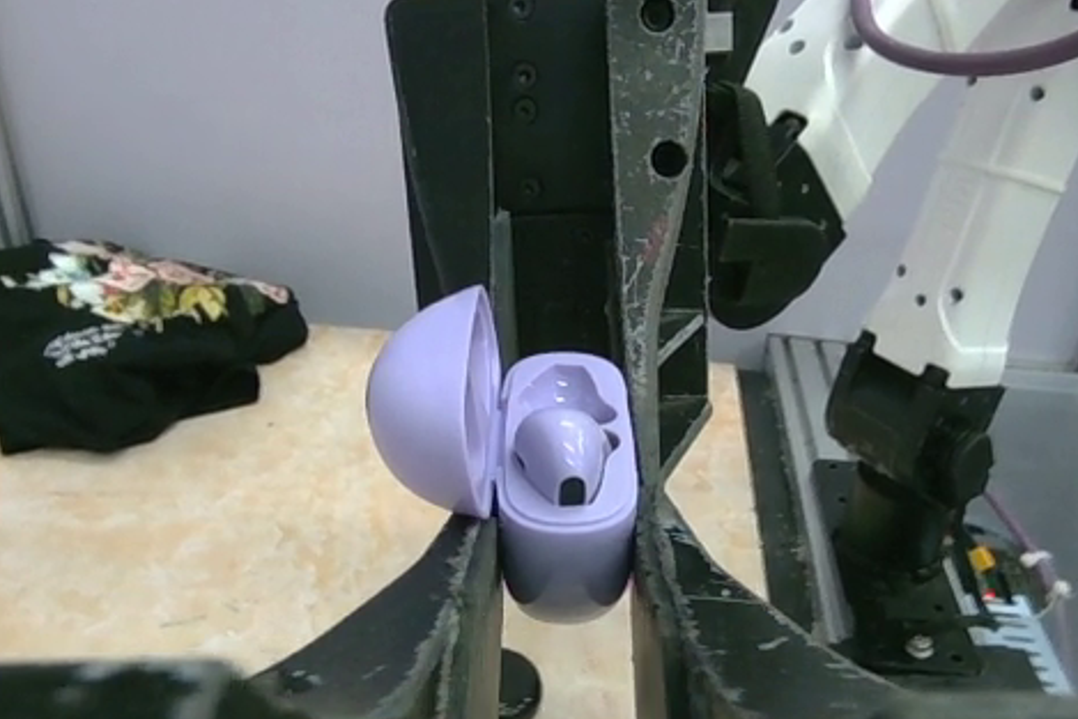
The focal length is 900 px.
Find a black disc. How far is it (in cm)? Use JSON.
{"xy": [520, 692], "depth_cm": 44.9}
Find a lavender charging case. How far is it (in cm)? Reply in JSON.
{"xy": [444, 407], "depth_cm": 12.0}
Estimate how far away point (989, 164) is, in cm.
42.7
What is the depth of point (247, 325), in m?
0.708
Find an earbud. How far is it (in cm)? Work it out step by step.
Position in the image: (561, 446)
Endpoints: (513, 441), (603, 468)
Apparent span = √((603 - 513)² + (468 - 441)²) = 94 px
Physical span ≈ 1.4 cm
Depth = focal length × physical span / apparent span = 900 × 1.4 / 94 = 13.4 cm
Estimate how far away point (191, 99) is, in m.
0.785
